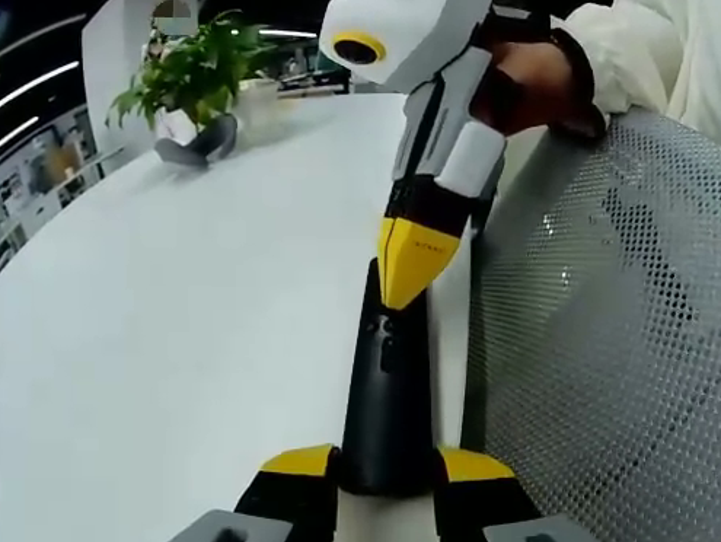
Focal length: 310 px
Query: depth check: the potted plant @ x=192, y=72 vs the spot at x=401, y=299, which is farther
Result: the potted plant @ x=192, y=72
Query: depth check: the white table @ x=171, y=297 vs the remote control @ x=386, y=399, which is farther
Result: the white table
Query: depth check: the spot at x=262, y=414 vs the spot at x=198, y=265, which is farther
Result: the spot at x=198, y=265
